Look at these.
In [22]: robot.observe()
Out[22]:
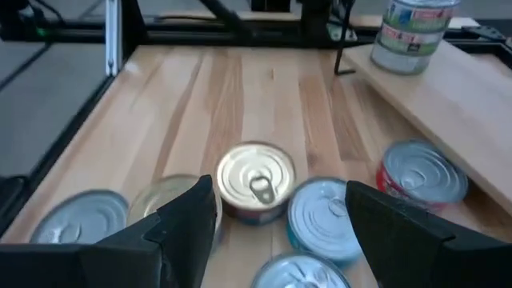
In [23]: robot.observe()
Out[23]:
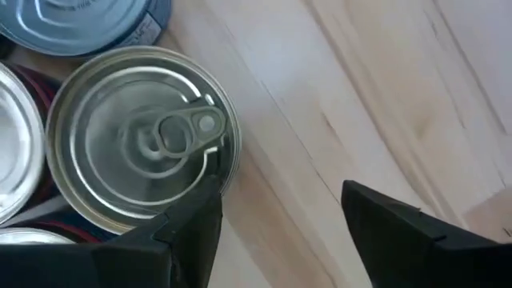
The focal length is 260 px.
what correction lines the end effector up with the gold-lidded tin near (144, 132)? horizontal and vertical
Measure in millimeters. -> left: 63, then up: 20
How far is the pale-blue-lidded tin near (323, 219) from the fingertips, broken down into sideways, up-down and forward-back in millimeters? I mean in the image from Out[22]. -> right: 50, then down: 95, then forward: 110
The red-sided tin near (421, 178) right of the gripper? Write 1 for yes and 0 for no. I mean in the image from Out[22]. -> 1
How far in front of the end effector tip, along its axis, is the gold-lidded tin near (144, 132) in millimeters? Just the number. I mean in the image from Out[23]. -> 17
